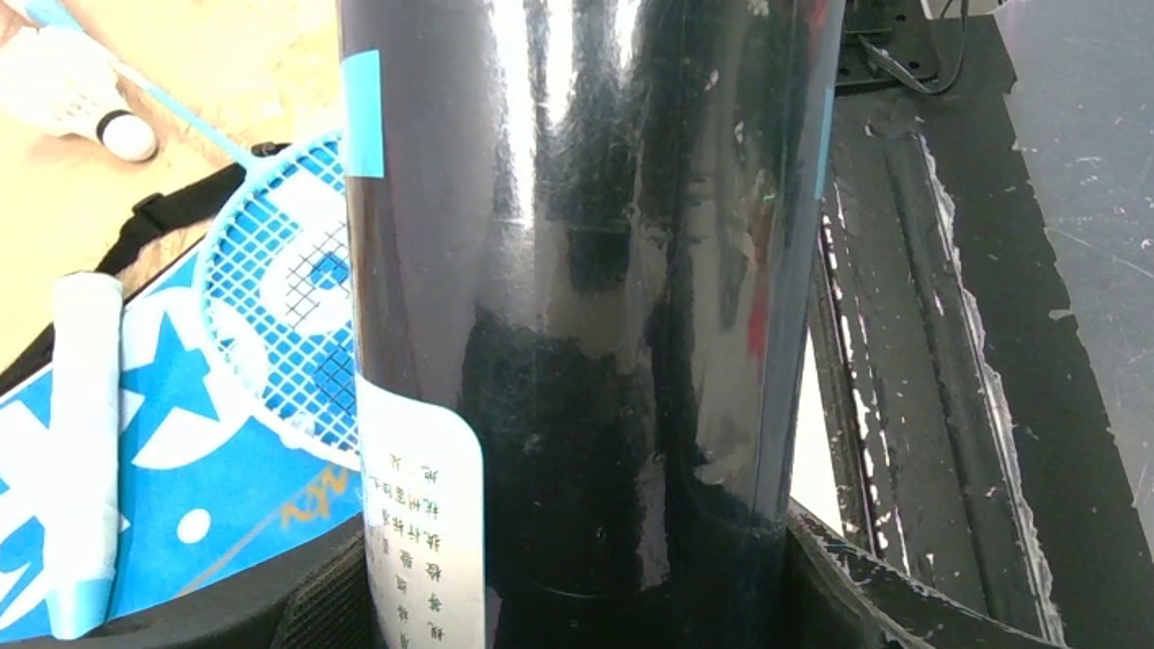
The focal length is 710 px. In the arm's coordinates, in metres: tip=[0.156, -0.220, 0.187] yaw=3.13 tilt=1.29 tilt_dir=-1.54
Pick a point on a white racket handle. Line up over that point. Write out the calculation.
White racket handle: at (84, 402)
Where the gripper would land: (599, 504)
Gap right in the picture ≈ -0.278 m
Gap up in the picture ≈ 0.097 m
Picture right, in the arm's axes = (cos(yaw), sin(yaw)) = (cos(3.13), sin(3.13)) = (-1.000, 0.012)
Picture up, in the arm's axes = (-sin(yaw), cos(yaw)) = (-0.012, -1.000)
Move = gap right × picture right + gap up × picture up = -0.278 × (-1.000, 0.012) + 0.097 × (-0.012, -1.000) = (0.277, -0.100) m
Target = tip + move = (0.156, -0.220) + (0.277, -0.100) = (0.433, -0.320) m
Distance to move = √(0.277² + (-0.100)²) = 0.294 m
Lined up before moving (within 0.02 m)? 0.294 ≥ 0.02, so no
